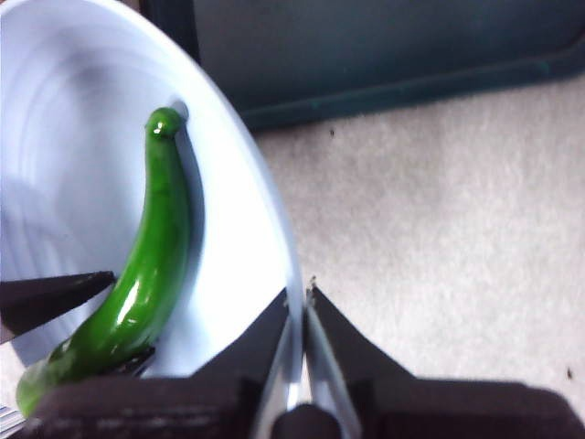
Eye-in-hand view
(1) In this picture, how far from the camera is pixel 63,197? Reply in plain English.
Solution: 19.1cm, roughly.
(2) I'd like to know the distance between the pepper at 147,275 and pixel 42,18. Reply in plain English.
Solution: Somewhere around 10.2cm.
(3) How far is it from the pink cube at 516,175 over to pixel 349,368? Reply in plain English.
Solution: The camera can't see the pink cube from here.
